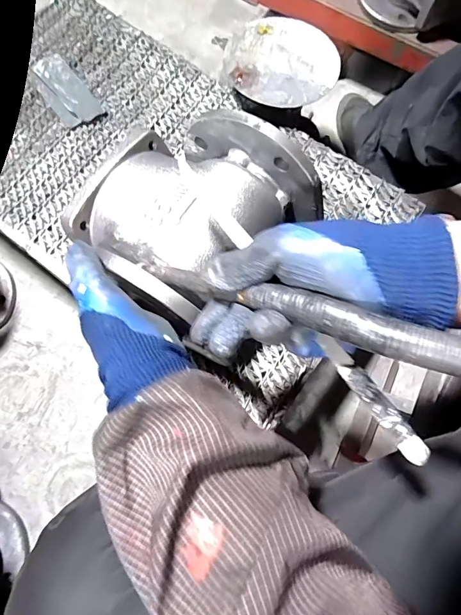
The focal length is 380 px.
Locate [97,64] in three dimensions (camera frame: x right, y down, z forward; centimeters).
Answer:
(-20.8, -37.9, 58.6)

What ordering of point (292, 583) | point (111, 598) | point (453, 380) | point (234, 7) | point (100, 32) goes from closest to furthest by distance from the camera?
point (292, 583) < point (111, 598) < point (453, 380) < point (100, 32) < point (234, 7)

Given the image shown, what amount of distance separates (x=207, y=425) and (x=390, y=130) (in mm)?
599

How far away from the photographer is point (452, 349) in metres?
0.181

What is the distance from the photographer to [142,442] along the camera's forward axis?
21.4 centimetres

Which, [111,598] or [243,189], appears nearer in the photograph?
[111,598]

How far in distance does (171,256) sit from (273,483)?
0.685 feet

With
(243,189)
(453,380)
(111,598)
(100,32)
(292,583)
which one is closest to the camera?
(292,583)

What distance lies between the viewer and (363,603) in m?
0.180

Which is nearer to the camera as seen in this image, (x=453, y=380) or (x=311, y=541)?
(x=311, y=541)

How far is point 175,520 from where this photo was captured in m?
0.185

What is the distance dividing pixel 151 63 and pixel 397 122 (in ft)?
1.303

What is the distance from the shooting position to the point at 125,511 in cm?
21.1

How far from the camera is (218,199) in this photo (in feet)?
1.167

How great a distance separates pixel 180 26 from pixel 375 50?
451mm

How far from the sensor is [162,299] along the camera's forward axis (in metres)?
0.298

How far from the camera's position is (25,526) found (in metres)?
0.581

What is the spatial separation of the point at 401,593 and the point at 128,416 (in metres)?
0.207

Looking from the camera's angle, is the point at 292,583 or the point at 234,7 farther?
the point at 234,7

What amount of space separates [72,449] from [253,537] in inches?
20.77

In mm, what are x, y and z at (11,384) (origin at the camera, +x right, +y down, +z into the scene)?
(-378, 133, 649)

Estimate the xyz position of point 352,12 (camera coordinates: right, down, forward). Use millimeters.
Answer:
(238, -576, 735)

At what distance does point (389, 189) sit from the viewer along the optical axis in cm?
52.5
